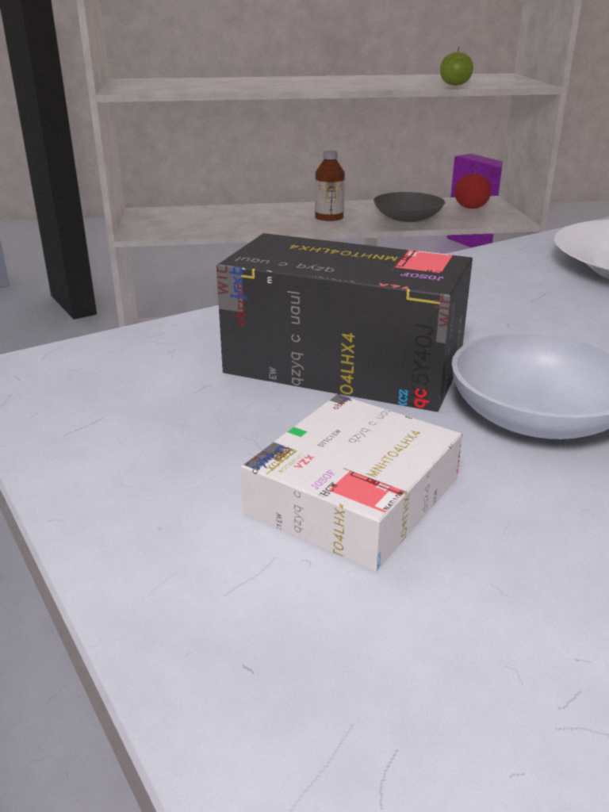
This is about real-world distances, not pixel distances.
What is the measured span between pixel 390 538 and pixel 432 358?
134 mm

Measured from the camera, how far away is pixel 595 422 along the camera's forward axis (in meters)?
0.378

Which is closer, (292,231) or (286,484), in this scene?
(286,484)

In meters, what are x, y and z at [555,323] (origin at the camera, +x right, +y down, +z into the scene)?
(0.183, -0.060, 0.548)

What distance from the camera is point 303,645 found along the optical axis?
284mm

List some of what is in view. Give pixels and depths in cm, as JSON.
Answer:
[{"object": "bowl", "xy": [536, 383], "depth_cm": 45.6}]

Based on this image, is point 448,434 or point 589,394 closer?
point 448,434

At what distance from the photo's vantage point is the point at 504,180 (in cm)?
177.6

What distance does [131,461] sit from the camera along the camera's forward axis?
1.283 feet

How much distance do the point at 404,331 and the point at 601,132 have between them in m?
3.875

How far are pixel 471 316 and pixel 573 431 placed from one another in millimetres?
193

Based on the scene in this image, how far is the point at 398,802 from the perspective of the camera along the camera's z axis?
0.230 metres

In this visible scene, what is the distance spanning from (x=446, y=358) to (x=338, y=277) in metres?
0.076

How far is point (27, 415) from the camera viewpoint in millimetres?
433

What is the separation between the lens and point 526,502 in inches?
14.21

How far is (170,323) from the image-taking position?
54.7 centimetres

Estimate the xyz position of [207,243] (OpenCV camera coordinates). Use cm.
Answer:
(-19.7, -33.1, 152.8)

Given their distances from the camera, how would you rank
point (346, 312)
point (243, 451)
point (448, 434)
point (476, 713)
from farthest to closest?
1. point (346, 312)
2. point (243, 451)
3. point (448, 434)
4. point (476, 713)
